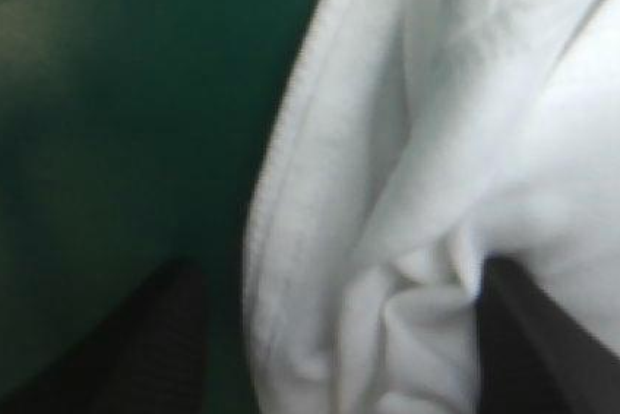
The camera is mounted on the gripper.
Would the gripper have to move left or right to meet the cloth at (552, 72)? Right.
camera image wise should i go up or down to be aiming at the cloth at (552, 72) Up.
